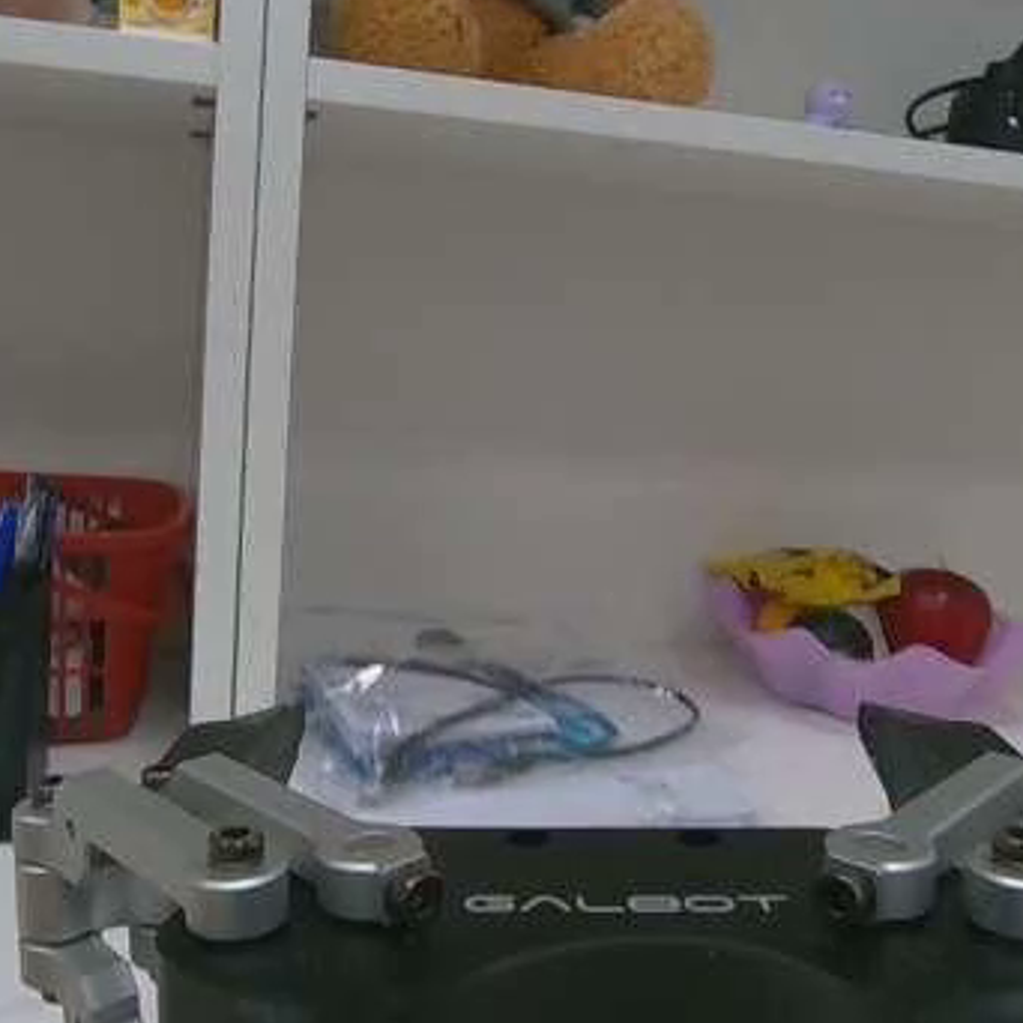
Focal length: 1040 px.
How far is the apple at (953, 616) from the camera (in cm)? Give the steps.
Physical span ≈ 7.3 cm
Edge pixels: (884, 603), (993, 624)
Apparent span = √((993 - 884)² + (624 - 603)²) = 111 px
Depth = focal length × physical span / apparent span = 1040 × 7.3 / 111 = 68.4 cm
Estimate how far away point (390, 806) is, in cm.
46.8
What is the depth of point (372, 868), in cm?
10.3
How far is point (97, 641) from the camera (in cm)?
50.3
